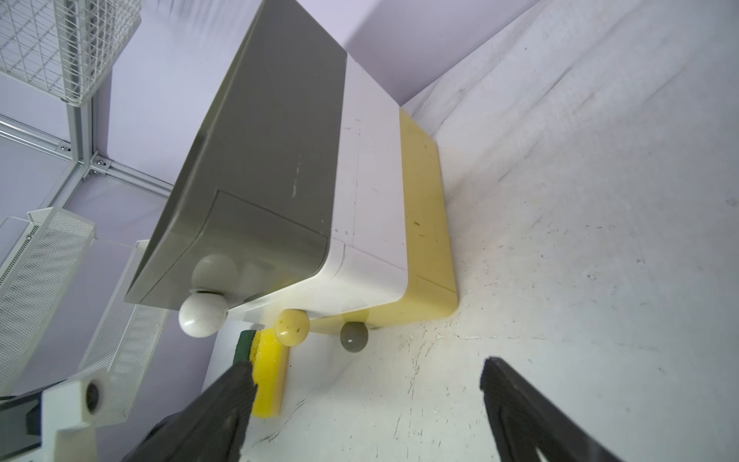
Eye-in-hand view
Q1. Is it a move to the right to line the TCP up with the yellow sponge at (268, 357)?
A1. No

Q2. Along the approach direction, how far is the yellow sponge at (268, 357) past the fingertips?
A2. 0.215m

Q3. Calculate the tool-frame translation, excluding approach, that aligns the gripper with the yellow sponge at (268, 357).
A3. 0.155m to the left, then 0.267m down

